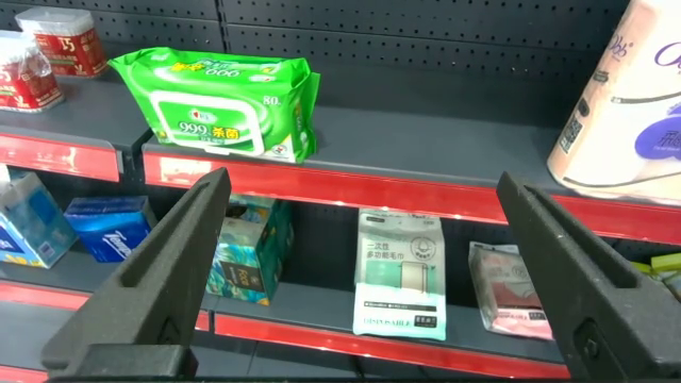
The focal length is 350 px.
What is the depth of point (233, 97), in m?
0.317
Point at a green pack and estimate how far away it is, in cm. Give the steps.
Position in the image: (226, 102)
Endpoints: (134, 97), (312, 111)
Size in pixels = √((312 - 134)² + (111 - 97)²) = 179 px
Actual size ≈ 17.3 cm
Depth = focal length · actual size / size in pixels = 350 · 17.3 / 179 = 33.8 cm
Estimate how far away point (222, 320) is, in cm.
63.2
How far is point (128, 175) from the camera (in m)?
0.390
